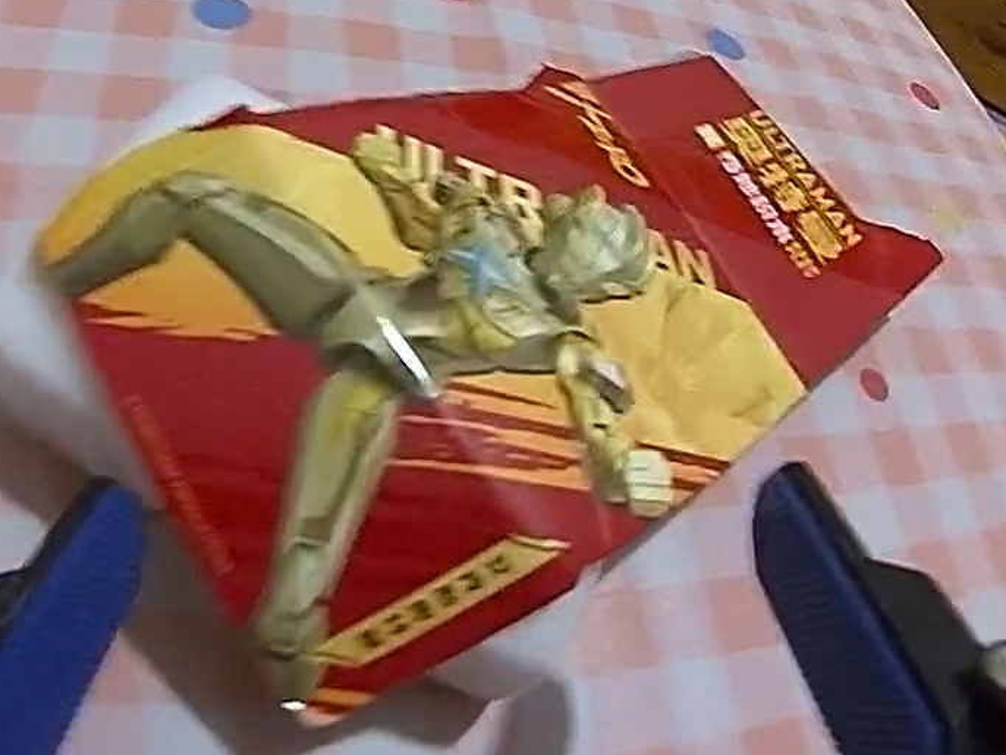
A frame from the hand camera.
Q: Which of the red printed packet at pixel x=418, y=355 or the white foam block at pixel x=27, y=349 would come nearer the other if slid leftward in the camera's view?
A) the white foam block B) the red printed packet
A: B
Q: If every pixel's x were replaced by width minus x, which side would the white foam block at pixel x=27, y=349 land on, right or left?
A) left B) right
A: B
